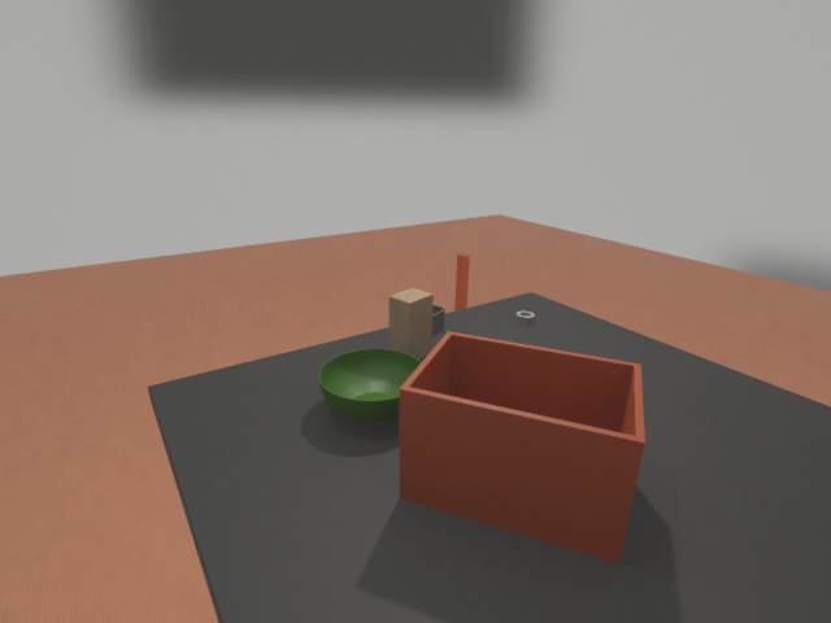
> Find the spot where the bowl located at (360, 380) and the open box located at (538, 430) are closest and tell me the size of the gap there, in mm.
34
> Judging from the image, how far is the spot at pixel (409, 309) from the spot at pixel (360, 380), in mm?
153
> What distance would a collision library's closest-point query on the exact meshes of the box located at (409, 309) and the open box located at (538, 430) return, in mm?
191
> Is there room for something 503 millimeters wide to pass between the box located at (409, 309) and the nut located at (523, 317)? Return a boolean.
False
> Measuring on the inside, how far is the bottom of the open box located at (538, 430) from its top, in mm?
143
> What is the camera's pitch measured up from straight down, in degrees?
68
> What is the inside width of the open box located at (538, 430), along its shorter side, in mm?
153
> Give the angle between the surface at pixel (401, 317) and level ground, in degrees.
90
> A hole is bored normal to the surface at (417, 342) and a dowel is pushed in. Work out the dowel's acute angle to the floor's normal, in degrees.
90
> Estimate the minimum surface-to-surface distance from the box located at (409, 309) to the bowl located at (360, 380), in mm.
73
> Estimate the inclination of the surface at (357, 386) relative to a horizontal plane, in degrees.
34
